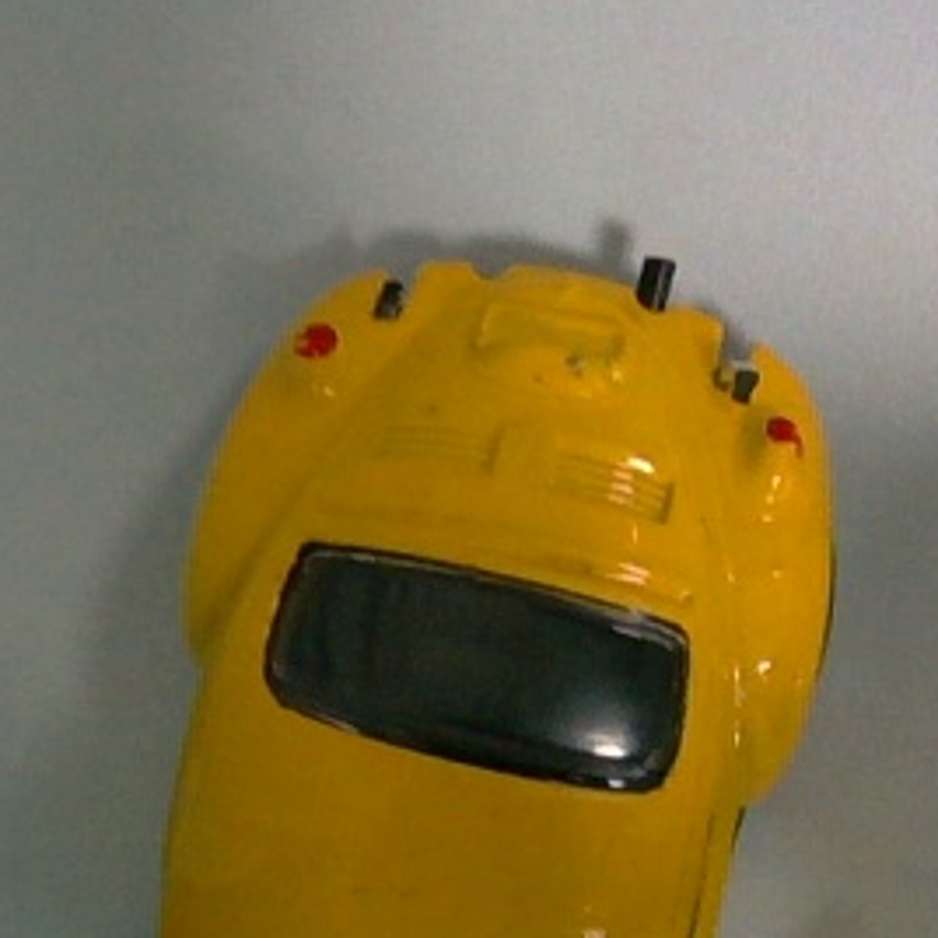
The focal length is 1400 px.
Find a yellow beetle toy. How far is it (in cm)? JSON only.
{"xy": [474, 876], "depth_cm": 8.5}
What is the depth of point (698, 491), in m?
0.09
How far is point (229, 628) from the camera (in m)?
0.09
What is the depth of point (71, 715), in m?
0.13
